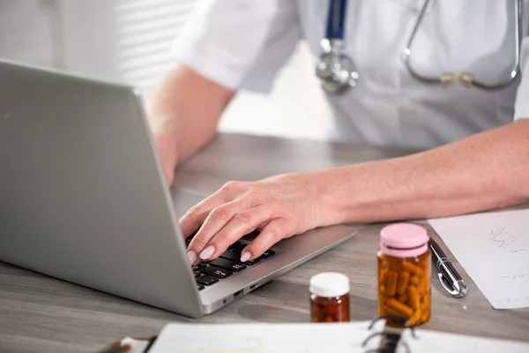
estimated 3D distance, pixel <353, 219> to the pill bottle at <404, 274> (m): 0.29
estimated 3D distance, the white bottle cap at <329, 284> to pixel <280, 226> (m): 0.21
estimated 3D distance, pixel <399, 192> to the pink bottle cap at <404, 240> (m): 0.30
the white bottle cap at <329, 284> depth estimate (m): 1.14
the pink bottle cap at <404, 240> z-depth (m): 1.14
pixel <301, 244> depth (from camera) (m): 1.36
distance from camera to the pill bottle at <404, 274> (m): 1.16
